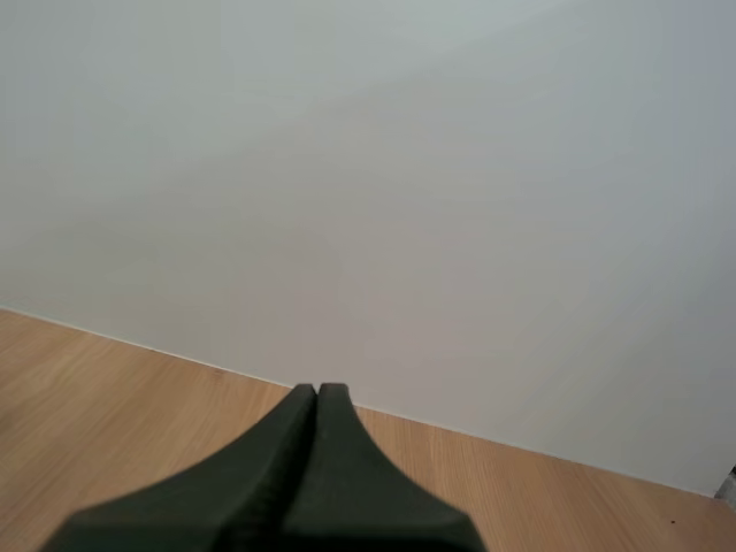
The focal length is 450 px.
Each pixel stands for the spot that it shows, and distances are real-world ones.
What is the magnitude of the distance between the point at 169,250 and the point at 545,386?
37.8cm

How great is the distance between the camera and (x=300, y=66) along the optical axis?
1.127 feet

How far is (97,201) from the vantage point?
1.274ft

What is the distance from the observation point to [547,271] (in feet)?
1.29

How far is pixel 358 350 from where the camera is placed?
42.7 cm

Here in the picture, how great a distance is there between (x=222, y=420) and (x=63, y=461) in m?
0.11

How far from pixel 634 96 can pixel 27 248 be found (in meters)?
0.54

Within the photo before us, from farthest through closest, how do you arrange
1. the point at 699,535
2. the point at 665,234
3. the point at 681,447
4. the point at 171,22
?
the point at 681,447 → the point at 699,535 → the point at 665,234 → the point at 171,22

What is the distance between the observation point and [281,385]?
0.44 m

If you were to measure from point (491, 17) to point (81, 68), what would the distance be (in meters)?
0.32

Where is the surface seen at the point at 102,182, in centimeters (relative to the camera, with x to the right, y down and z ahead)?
(-23.2, -8.5, 38.2)

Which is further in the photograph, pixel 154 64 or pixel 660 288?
pixel 660 288

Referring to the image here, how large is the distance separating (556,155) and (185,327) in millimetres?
365

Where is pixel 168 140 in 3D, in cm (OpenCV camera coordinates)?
(-16.8, -11.6, 36.7)

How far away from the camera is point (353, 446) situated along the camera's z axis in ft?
0.27

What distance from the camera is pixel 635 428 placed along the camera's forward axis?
44.8 centimetres

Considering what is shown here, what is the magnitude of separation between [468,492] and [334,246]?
240mm

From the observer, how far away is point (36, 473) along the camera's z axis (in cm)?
28.1

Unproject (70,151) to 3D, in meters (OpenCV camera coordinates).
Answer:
(-0.254, -0.110, 0.374)

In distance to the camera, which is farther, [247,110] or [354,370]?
[354,370]

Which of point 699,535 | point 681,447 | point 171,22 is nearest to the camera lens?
point 171,22

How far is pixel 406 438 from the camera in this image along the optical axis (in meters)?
0.42
